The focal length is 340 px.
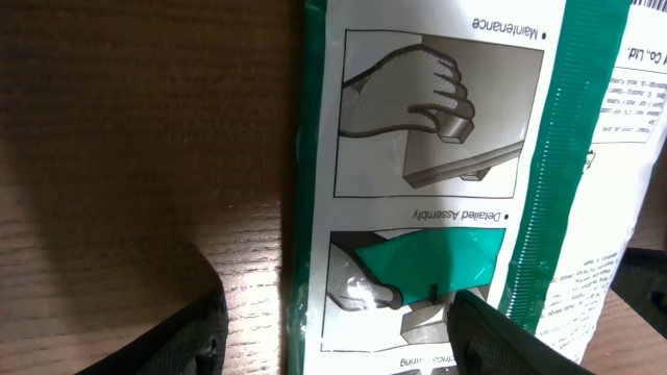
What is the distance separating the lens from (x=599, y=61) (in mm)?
93

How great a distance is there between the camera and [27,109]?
7.0cm

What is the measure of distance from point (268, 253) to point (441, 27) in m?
0.074

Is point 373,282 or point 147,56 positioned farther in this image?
point 373,282

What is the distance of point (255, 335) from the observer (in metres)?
0.105

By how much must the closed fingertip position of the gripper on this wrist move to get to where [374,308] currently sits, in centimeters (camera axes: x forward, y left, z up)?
(0.3, -1.2, -0.1)

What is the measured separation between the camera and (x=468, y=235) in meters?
0.097

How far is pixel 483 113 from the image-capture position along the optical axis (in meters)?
0.087

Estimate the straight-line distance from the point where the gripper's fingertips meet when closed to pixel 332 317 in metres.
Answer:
0.004

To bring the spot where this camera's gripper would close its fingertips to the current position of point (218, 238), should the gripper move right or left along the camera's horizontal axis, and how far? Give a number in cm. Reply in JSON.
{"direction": "left", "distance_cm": 3.1}

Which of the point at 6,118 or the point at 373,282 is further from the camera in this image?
the point at 373,282

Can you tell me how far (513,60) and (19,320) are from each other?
0.138 meters

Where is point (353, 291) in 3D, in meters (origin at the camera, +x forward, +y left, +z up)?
(0.095, -0.005, -0.029)

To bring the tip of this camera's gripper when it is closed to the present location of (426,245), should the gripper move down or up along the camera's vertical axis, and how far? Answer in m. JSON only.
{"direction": "up", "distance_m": 0.018}

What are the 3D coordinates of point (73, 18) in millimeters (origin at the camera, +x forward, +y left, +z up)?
(68, 54, 35)

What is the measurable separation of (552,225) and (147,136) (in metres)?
0.118

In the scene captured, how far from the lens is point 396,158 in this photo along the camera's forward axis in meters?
0.086

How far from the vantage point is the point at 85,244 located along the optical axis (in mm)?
82

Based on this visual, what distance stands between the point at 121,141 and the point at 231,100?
0.027 metres

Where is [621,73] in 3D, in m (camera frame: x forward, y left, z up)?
(0.097, -0.083, 0.033)

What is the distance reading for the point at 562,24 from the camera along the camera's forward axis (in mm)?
86

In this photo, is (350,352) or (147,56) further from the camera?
(350,352)

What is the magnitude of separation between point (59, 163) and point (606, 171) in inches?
6.04

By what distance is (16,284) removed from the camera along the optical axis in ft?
0.261
